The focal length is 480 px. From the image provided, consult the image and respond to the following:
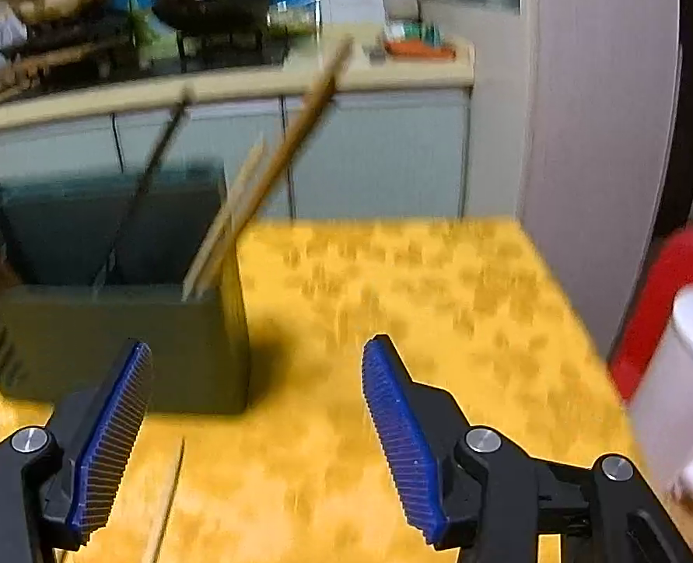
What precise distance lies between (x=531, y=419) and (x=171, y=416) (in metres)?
0.257

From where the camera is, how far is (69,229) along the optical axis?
272mm

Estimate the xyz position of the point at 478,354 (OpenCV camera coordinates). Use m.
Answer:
(0.108, 0.060, 0.375)

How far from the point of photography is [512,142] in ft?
2.461

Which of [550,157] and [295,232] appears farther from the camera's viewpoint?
[550,157]

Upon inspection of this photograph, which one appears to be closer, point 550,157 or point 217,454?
point 217,454

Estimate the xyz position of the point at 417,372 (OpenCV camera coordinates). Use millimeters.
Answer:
(55, 70, 362)

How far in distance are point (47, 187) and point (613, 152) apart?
0.808m

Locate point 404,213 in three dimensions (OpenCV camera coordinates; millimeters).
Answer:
(131, -148, 1056)

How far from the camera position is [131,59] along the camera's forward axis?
3.821 feet

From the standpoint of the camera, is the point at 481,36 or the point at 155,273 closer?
the point at 155,273

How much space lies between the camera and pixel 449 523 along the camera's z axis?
69mm

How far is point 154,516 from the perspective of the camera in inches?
9.91

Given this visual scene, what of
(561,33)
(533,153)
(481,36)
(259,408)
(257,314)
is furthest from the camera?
(481,36)

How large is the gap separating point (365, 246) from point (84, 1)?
100.2 cm

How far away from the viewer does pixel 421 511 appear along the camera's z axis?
0.077 m

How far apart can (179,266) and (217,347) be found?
0.195 feet

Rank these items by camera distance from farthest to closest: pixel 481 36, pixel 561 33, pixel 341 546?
1. pixel 481 36
2. pixel 561 33
3. pixel 341 546

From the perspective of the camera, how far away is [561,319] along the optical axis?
1.328 feet

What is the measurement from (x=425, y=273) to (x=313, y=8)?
3.747 feet

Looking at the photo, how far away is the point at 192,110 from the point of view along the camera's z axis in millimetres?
887

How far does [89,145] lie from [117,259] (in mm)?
791

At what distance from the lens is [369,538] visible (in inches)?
9.86
